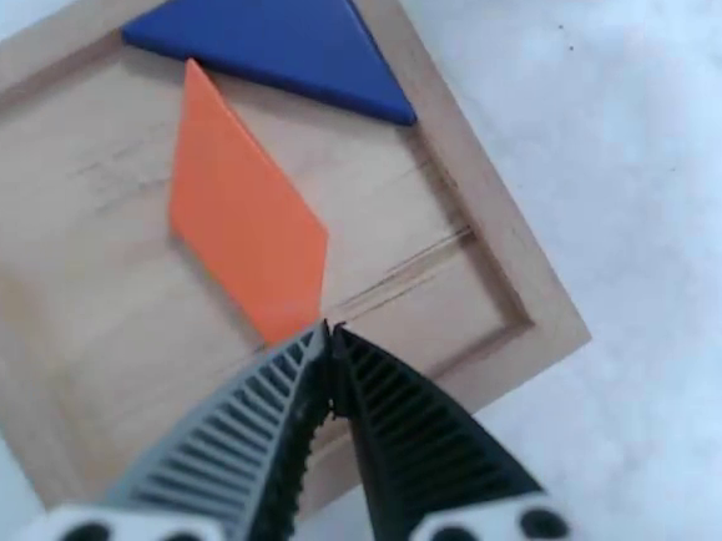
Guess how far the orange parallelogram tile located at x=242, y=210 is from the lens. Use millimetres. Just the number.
125
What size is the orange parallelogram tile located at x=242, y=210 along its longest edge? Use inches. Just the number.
2.0
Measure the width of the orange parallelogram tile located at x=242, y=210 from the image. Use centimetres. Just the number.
2.7
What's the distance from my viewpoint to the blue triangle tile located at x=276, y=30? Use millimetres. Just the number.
124
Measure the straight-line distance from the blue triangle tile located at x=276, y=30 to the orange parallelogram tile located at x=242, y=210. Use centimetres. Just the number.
4.0
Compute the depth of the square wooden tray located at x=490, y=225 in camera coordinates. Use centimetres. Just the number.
13.1
